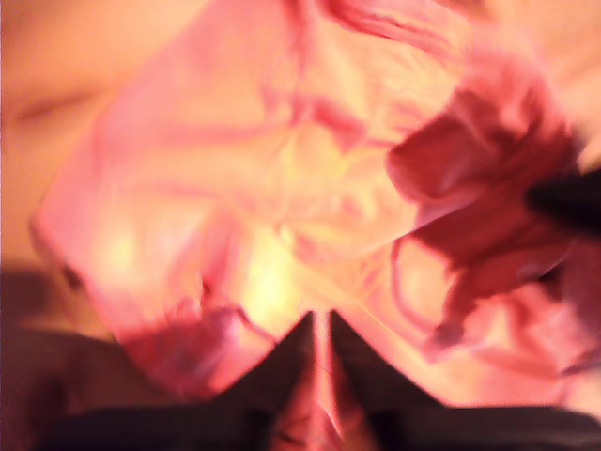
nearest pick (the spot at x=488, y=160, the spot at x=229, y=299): The spot at x=229, y=299.
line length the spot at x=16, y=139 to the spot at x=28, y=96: 2.1 cm.
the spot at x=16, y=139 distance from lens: 19.6 cm.
